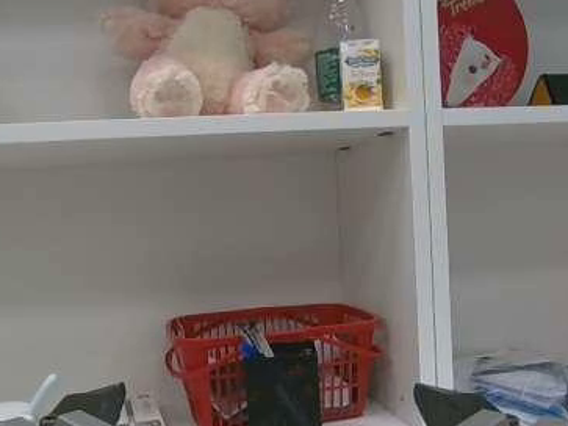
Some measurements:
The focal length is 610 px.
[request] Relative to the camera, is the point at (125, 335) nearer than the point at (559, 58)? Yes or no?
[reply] Yes
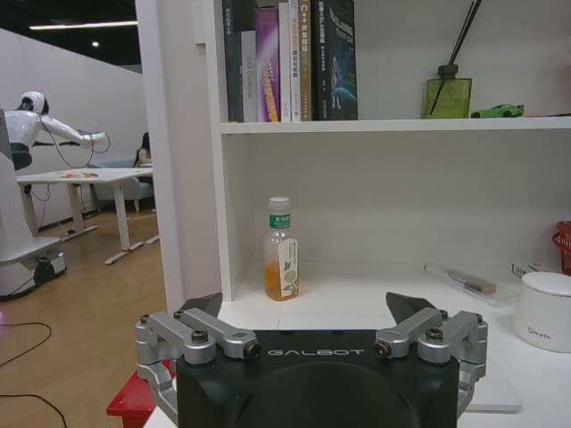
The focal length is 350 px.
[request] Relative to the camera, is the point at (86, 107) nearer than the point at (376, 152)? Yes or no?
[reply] No
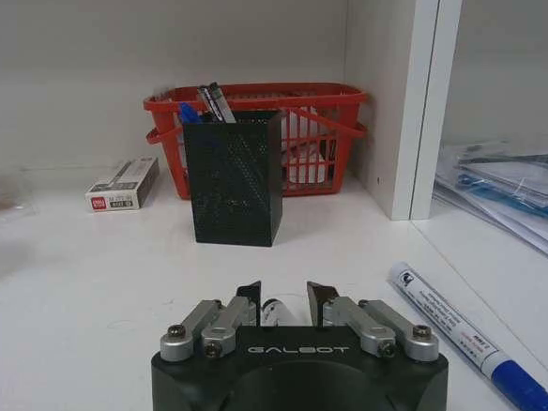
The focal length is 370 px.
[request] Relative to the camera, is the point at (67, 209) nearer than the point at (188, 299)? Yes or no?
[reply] No
